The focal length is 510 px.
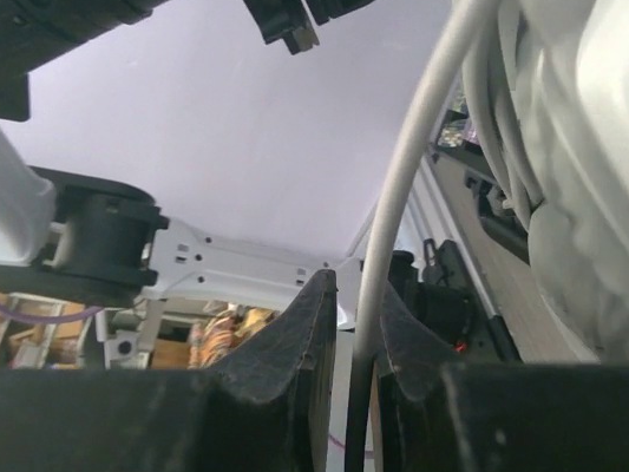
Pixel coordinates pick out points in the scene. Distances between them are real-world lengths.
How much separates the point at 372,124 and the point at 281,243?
0.27 metres

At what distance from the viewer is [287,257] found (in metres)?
0.49

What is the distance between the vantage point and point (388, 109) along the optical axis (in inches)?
28.95

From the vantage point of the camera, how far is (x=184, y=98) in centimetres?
69.5

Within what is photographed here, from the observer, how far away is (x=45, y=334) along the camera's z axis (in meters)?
3.88

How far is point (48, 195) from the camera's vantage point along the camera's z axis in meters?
0.39

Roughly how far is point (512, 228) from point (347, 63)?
33.2 centimetres

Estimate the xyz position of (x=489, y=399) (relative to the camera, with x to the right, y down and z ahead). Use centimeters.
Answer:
(1.1, 1.1, 3.3)

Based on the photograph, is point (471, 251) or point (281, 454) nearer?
point (281, 454)

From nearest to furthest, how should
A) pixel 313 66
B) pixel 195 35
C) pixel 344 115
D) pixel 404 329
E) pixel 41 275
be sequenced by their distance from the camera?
pixel 404 329
pixel 41 275
pixel 195 35
pixel 313 66
pixel 344 115

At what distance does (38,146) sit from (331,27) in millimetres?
433

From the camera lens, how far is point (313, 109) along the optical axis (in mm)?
724

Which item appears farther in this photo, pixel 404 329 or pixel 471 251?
pixel 471 251

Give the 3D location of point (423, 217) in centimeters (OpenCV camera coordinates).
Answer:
(15.2, -2.6, 70.0)

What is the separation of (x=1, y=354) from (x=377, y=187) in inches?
148.09

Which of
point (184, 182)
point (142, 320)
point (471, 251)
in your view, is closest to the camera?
point (471, 251)

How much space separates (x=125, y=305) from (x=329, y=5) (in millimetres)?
335

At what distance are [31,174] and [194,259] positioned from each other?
0.14 m

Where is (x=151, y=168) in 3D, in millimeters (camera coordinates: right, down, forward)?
(-236, -100, 768)

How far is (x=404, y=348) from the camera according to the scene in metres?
0.09

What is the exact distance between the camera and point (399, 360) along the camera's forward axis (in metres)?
0.08

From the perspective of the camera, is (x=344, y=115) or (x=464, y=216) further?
(x=344, y=115)

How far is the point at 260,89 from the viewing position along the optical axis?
696mm
